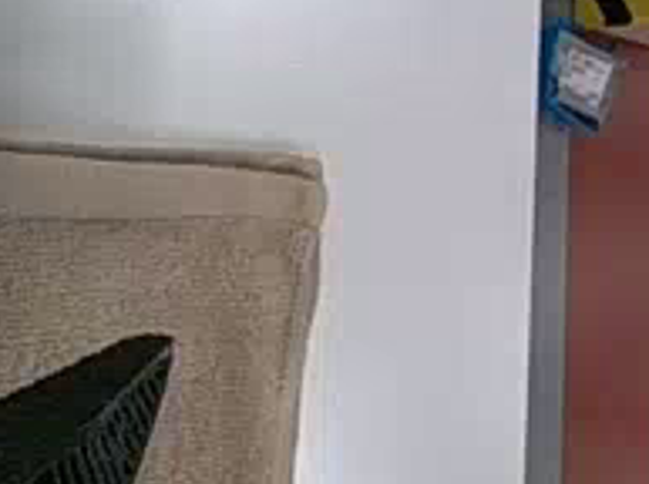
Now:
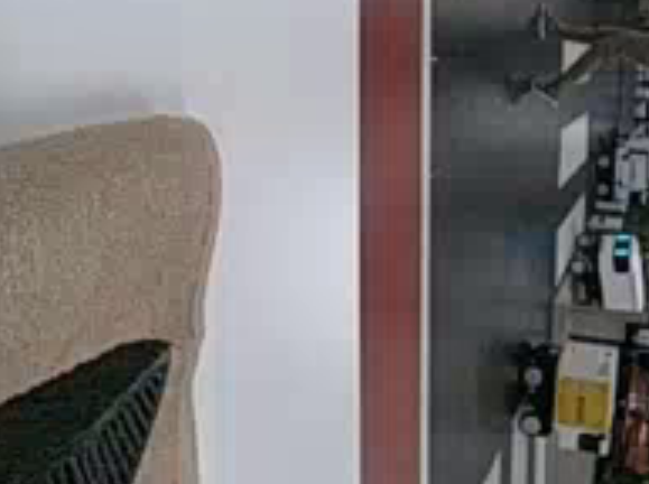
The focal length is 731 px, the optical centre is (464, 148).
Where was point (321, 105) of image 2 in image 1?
[466, 358]
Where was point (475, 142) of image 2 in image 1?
out of view
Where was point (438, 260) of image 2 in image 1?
out of view
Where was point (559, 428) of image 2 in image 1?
out of view
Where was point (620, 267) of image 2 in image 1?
out of view
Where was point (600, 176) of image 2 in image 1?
out of view
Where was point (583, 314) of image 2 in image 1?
out of view
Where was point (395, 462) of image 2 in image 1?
out of view
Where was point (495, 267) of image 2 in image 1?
out of view
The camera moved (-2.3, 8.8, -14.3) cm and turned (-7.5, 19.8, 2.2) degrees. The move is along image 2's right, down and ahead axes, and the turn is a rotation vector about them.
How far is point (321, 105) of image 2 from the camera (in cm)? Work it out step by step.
In image 1: (466, 358)
Lens distortion: small
Corrected for the turn = (466, 358) rotated by (7.5, -19.8, -2.2) degrees = (213, 271)
Shift in y = 271 - 105 = 166 px
Pixels from centre = 271 - 148 = 123 px
Depth = (focal length * move down - pixels from centre * move ahead) / shift = (731 * 8.8 - 123 * (-14.3)) / 166 = (6432.8 - (-1758.9)) / 166 = 8191.7 / 166 = 49.3 cm
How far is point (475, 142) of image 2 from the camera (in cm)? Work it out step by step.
In image 1: out of view, so can't triangulate
Estimated depth ~ 402.9 cm
